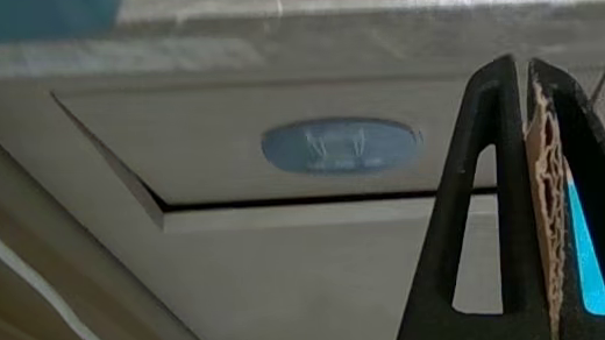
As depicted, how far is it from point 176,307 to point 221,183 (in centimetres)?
26.4

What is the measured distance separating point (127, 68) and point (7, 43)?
4.4cm

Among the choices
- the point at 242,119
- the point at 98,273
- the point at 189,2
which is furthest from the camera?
the point at 98,273

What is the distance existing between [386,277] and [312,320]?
15.1cm

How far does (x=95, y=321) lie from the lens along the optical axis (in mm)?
648

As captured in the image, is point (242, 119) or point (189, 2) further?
point (242, 119)

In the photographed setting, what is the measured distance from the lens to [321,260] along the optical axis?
26.24 inches

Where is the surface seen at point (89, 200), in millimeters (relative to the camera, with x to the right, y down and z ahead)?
(-139, 19, 548)

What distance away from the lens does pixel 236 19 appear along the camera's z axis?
30.4 cm

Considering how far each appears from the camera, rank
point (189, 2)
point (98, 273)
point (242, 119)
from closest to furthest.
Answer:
point (189, 2) → point (242, 119) → point (98, 273)

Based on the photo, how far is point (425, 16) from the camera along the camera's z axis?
0.299 meters

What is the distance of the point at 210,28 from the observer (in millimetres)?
310

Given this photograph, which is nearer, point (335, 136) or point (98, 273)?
point (335, 136)

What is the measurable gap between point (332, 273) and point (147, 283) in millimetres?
159

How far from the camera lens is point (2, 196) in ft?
1.607

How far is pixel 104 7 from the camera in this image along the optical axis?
0.302 meters

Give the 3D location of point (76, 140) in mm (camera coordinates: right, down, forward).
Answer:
(-126, -18, 467)

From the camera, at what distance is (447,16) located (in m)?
0.299

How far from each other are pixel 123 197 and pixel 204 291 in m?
0.212

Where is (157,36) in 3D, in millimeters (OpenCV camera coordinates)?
(-56, -53, 316)

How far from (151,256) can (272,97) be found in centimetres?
26.9

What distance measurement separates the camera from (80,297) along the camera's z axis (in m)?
0.612
